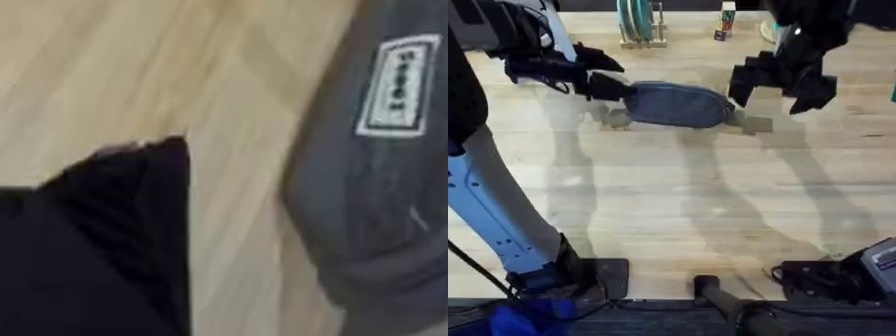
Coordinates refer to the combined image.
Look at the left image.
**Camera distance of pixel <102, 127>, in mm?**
About 246 millimeters.

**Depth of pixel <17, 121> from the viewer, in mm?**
About 236 millimeters.

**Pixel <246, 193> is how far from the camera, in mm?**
About 258 millimeters.

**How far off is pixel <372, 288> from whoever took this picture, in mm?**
About 238 millimeters.

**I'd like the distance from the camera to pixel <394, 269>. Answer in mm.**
About 230 millimeters.

